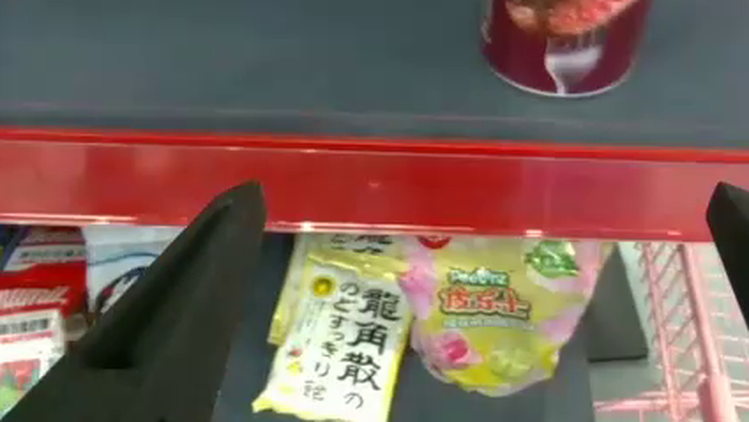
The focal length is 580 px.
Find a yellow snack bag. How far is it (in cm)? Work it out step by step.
Pixel: (499, 290)
Opposite edges: (416, 316), (580, 316)
Apparent size = 580 - 416 = 164 px
Actual size ≈ 14.5 cm
Distance = focal length × actual size / apparent size = 580 × 14.5 / 164 = 51.3 cm
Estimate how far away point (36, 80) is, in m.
0.234
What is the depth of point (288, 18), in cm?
26.6
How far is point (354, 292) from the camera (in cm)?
62.3
